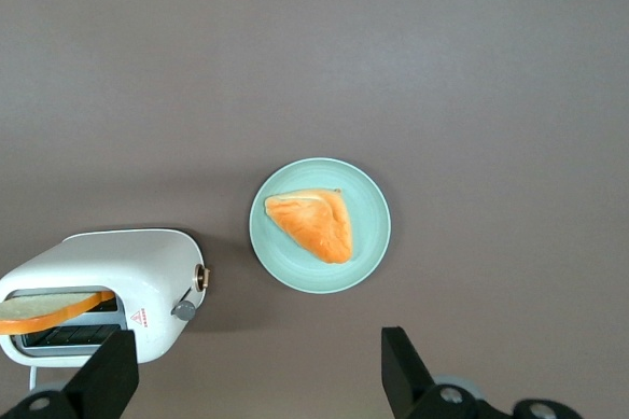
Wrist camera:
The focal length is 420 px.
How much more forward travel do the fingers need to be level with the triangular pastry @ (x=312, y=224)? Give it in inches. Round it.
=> around 16 in
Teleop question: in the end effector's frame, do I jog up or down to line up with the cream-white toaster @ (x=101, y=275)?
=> down
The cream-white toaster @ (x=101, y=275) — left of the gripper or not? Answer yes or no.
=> yes
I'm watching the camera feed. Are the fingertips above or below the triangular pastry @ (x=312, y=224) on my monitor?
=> below
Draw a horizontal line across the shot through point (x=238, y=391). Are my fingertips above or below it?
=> above
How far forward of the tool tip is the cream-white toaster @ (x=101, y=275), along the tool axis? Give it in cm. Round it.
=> around 31 cm
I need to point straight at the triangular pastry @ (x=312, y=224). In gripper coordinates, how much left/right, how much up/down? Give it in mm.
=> right: 40 mm, down: 56 mm
